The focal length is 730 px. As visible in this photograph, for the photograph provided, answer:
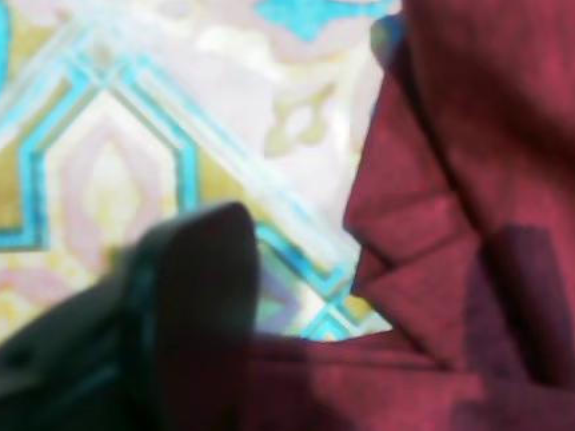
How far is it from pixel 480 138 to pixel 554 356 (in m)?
0.05

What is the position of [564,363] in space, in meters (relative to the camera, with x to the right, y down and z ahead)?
(0.058, 0.031, 0.142)

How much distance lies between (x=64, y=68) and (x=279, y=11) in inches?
1.83

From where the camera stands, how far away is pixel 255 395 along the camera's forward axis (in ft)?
0.50

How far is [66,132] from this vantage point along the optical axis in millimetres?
170

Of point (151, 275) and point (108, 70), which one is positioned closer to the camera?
point (151, 275)

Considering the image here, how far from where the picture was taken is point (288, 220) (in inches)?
6.57

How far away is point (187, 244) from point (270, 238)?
0.233ft

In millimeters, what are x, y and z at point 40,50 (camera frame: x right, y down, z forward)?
(-49, -34, 171)

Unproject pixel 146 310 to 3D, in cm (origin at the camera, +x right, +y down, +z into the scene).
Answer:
(-1.5, 1.1, 8.5)

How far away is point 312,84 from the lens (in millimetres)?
167

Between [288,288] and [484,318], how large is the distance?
45 millimetres

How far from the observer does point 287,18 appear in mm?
168

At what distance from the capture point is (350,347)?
0.523ft

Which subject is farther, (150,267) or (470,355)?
(470,355)

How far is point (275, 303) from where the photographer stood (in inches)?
6.55

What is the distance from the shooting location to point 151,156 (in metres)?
0.17

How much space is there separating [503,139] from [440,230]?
2.4 centimetres

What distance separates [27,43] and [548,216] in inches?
4.53

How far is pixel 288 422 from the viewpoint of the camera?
0.15m

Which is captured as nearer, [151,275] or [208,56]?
[151,275]
